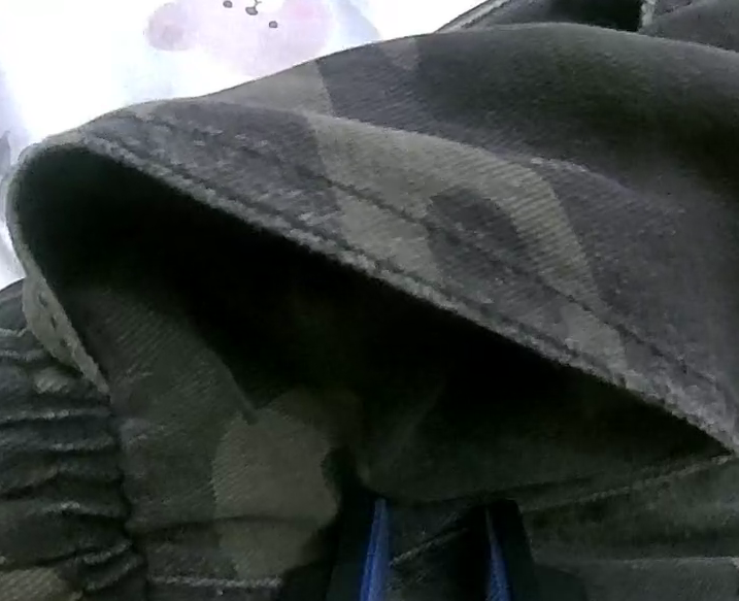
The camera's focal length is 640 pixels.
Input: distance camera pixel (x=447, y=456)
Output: 106 millimetres
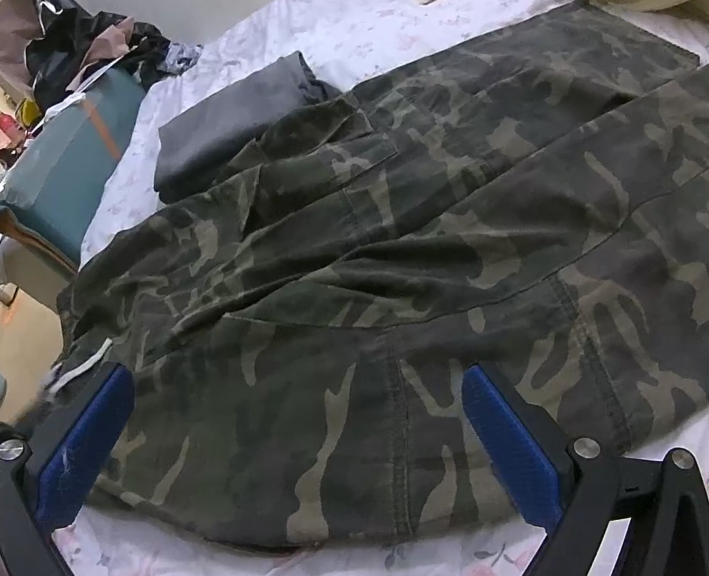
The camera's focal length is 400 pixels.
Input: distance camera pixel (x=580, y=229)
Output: 261 millimetres
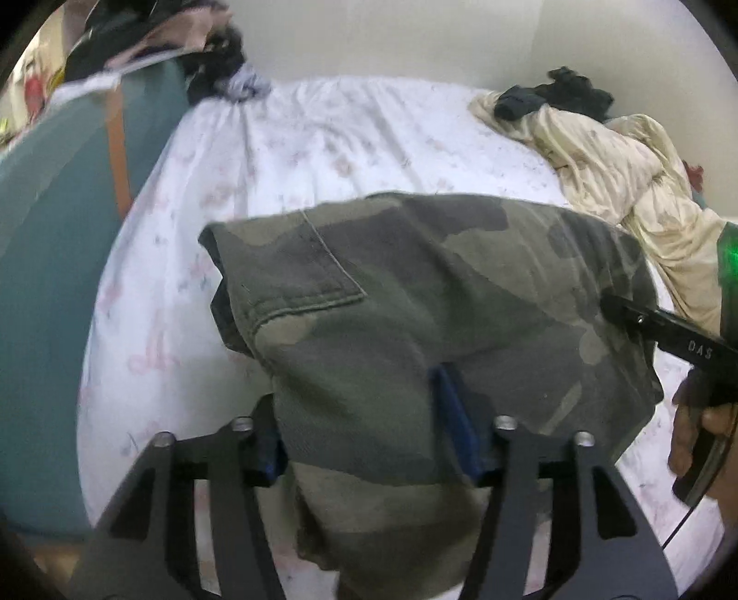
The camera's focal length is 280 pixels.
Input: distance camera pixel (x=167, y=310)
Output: 205 millimetres
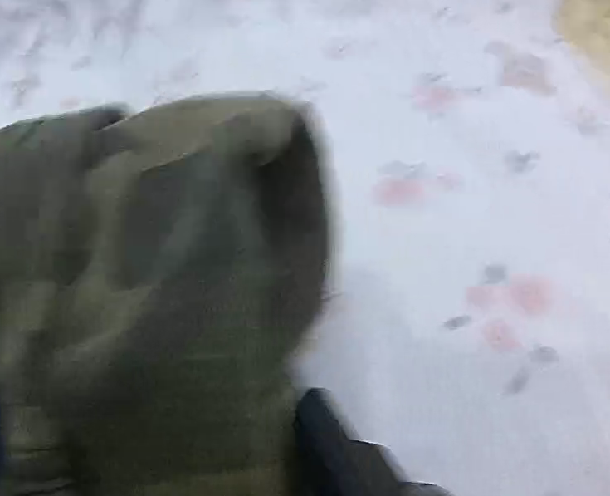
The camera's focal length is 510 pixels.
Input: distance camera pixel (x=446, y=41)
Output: 357 millimetres
